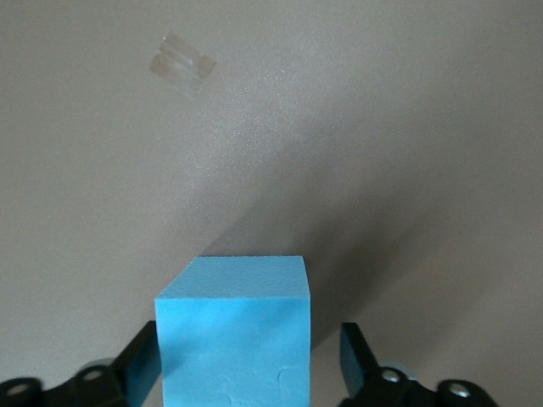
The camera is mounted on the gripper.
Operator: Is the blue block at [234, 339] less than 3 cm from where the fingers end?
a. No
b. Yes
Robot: a
